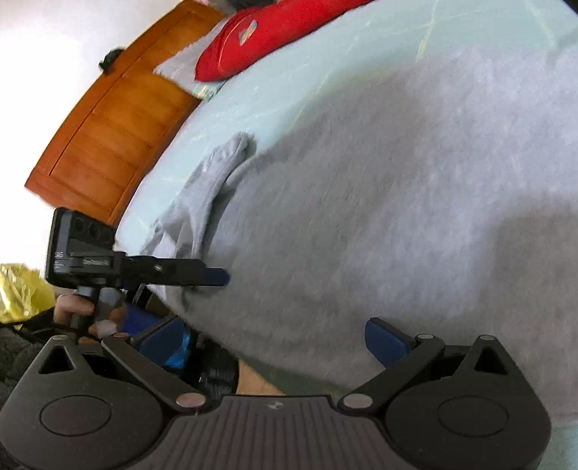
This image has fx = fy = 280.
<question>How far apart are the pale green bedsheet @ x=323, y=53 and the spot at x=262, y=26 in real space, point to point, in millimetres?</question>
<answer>Around 488 mm, point to point.</answer>
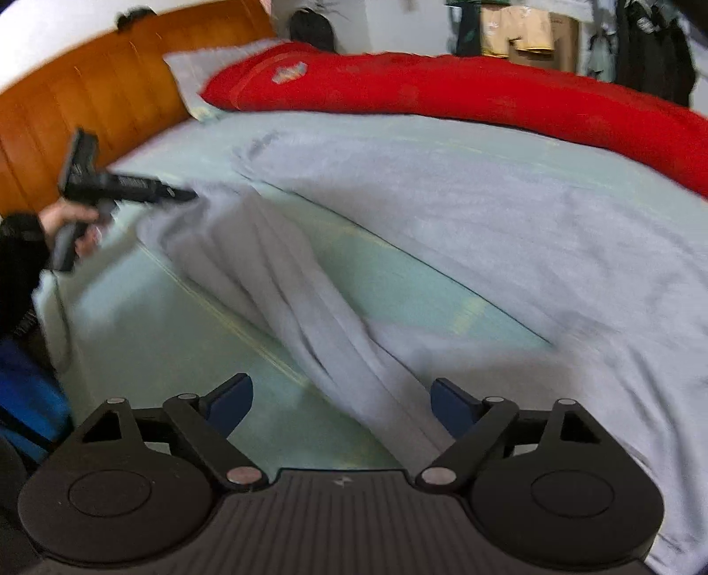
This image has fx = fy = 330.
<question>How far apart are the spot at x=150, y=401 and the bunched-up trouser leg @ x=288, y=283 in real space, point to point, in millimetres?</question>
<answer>Around 154 mm, point to point.</answer>
